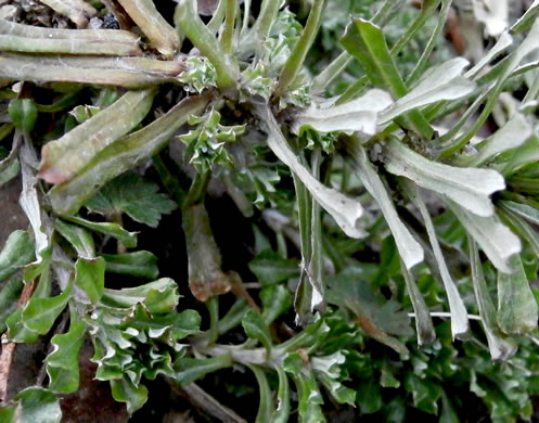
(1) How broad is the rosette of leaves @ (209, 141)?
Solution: 0.014m
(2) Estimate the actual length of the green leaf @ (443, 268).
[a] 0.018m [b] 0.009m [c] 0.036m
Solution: [c]
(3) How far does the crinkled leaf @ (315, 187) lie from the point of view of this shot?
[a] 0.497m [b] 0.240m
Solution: [b]
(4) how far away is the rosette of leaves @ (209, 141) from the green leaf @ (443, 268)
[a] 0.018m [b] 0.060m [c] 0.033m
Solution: [b]
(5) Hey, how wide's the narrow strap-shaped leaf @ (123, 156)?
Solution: 0.007m
